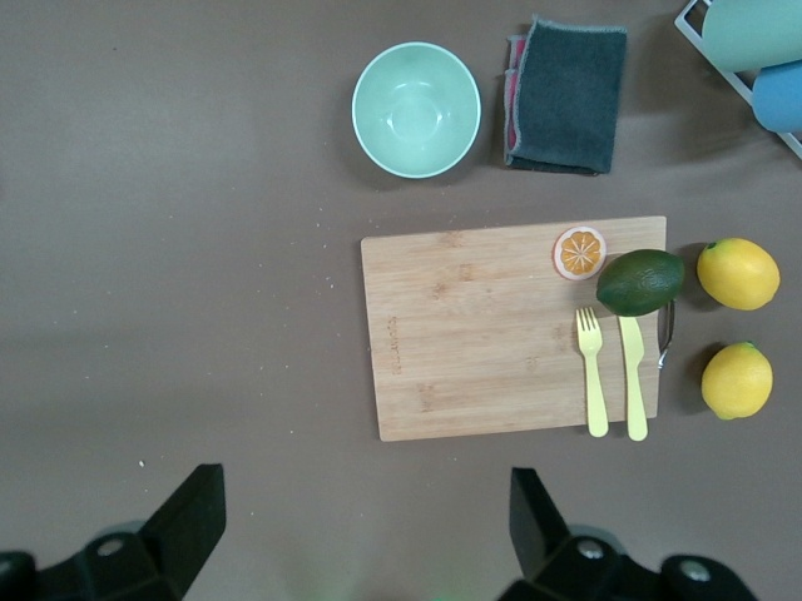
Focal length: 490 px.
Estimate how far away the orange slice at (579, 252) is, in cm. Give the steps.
Physical size ≈ 5.7 cm
Edge pixels: (579, 227), (579, 279)
Size in the image = 279 - 227 = 52 px
Distance = focal length * physical size / size in the image = 490 * 5.7 / 52 = 53.7 cm
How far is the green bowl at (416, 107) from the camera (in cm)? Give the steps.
Physical size ≈ 12.1 cm
Edge pixels: (369, 156), (463, 63)
Size in the image = sqrt((463 - 369)^2 + (156 - 63)^2) = 132 px
Distance = focal length * physical size / size in the image = 490 * 12.1 / 132 = 44.9 cm
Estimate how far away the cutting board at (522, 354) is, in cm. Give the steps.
Physical size ≈ 23.8 cm
Edge pixels: (512, 227), (528, 428)
Size in the image = sqrt((528 - 512)^2 + (428 - 227)^2) = 202 px
Distance = focal length * physical size / size in the image = 490 * 23.8 / 202 = 57.7 cm
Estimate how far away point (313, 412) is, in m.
0.57
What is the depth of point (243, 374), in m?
0.56
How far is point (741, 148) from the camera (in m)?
0.52
